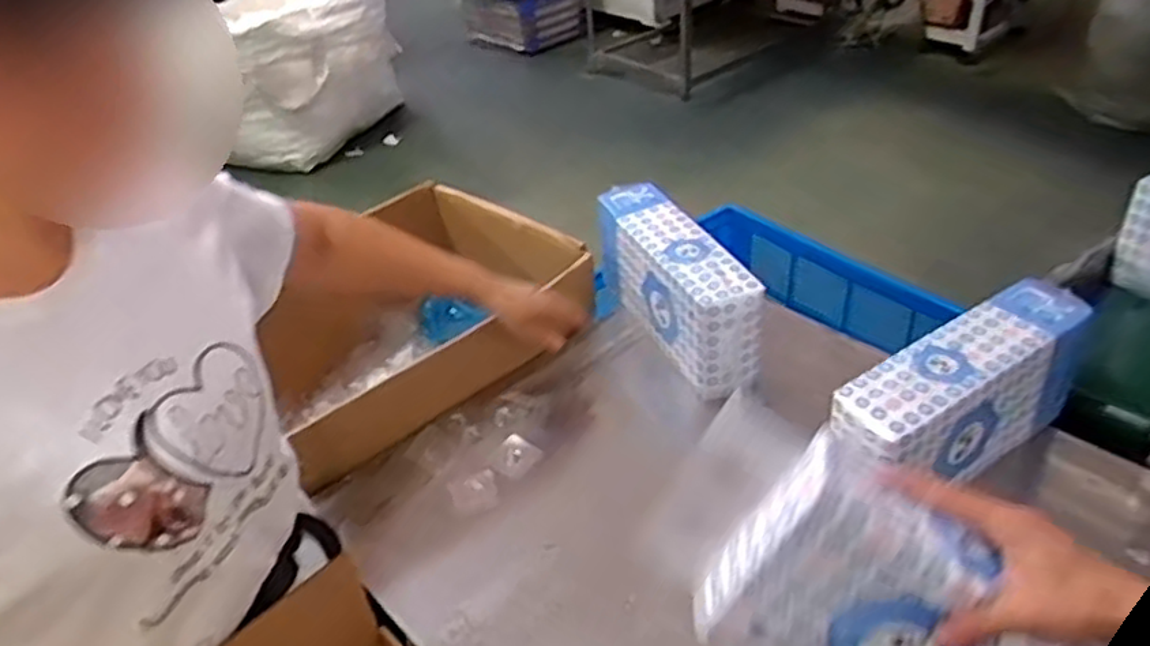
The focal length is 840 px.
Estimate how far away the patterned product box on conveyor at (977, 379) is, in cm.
95.1
